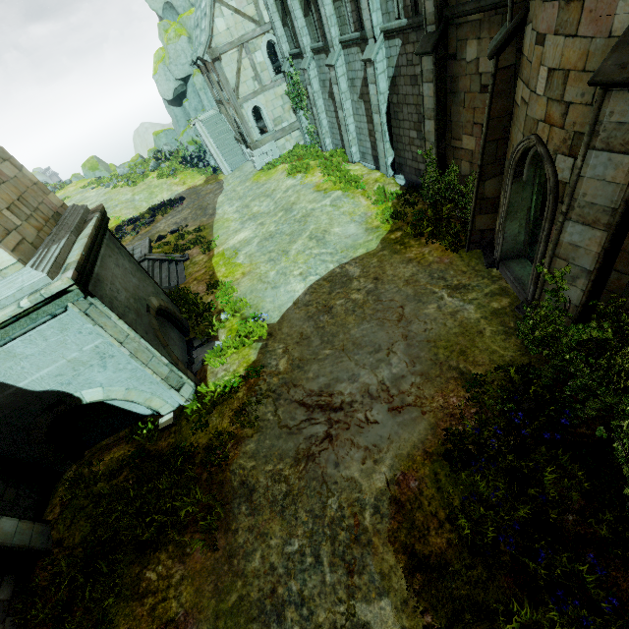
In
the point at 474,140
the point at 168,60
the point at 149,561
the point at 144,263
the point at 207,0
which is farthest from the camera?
the point at 168,60

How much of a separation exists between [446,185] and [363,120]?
7.09m

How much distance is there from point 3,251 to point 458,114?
13333mm

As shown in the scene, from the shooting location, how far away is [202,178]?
95.9 ft

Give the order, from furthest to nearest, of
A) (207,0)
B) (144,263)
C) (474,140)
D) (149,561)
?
(207,0), (144,263), (474,140), (149,561)

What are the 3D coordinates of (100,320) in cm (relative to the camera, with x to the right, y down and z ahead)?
(-489, 15, 720)

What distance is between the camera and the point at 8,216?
268 inches

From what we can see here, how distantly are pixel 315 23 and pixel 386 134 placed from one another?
7666 mm

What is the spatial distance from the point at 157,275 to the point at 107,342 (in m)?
8.99

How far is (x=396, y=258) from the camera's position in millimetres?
11547

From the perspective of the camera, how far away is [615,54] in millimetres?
4184

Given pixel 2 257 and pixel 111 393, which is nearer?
pixel 2 257

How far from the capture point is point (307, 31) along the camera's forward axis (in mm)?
17375

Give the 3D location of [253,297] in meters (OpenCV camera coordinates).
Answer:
(-2.45, -0.69, 12.54)

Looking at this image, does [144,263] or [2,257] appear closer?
[2,257]

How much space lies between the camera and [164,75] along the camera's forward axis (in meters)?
31.7

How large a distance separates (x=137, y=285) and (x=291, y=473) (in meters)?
7.39

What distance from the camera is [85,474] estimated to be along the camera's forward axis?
8359mm

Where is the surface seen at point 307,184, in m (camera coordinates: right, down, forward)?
(-0.43, -7.62, 18.41)

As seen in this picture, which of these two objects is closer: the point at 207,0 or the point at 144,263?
the point at 144,263

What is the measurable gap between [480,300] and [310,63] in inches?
688

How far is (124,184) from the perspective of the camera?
108 ft

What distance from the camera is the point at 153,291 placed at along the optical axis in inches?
438
